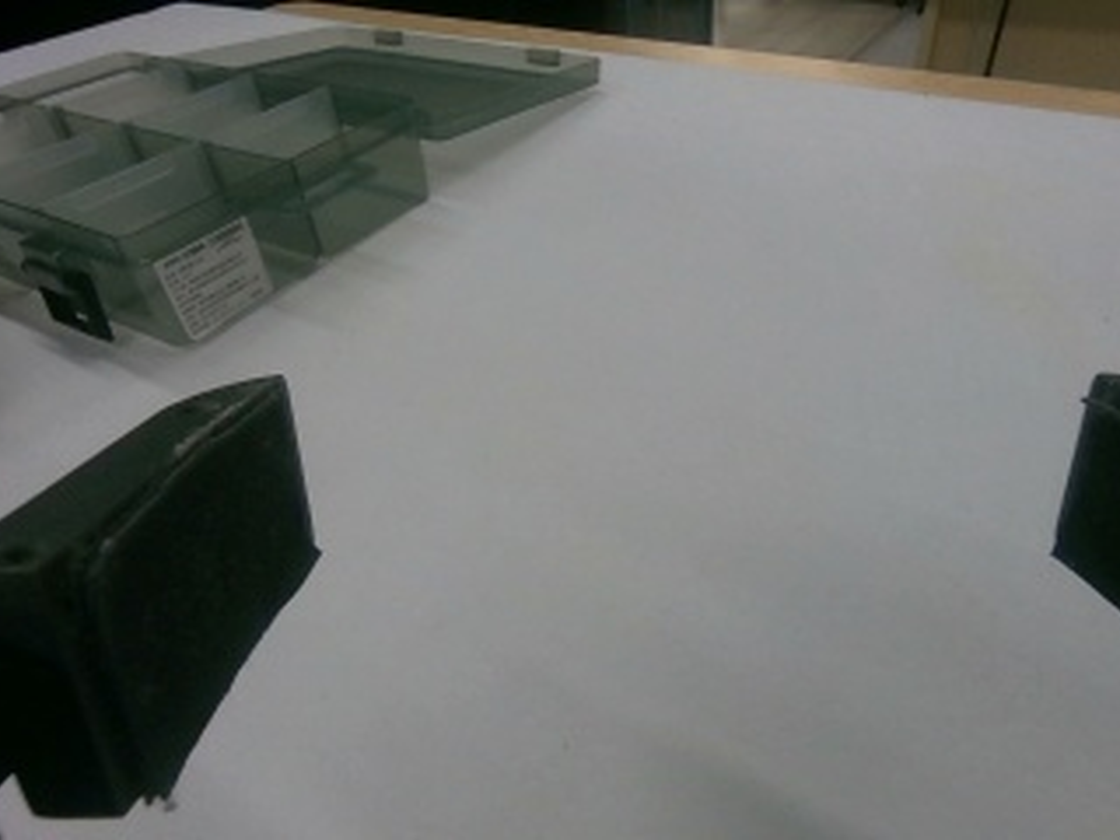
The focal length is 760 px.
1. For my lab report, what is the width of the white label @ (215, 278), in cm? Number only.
3.2
